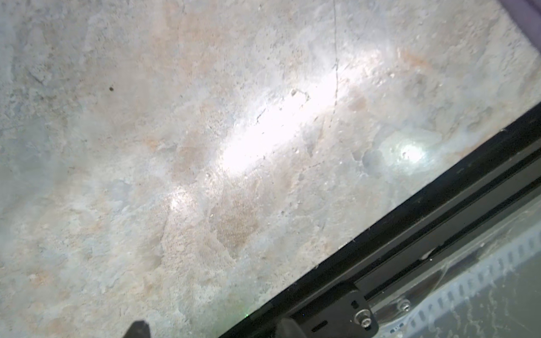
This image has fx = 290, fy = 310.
(1) Farther one, the point at (414, 280) or the point at (276, 179)?
Solution: The point at (414, 280)
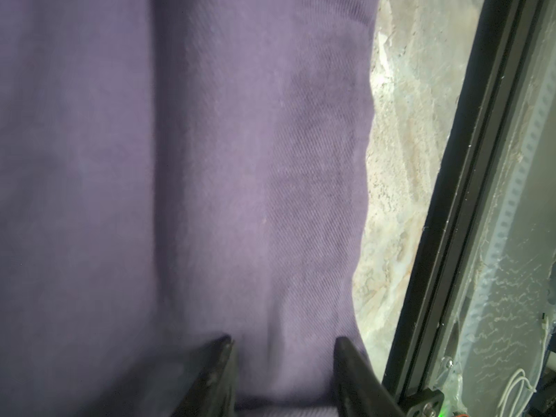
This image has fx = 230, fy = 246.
(2) Farther one, the point at (537, 48) or the point at (99, 167)?
Solution: The point at (537, 48)
